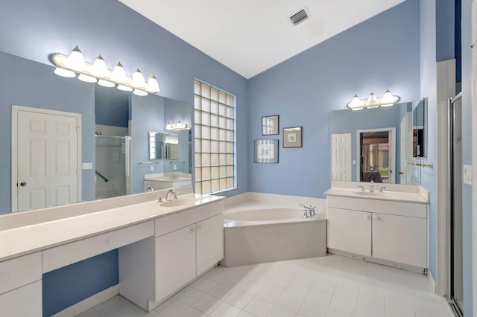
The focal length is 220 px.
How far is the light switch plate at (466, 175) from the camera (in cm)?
116.6
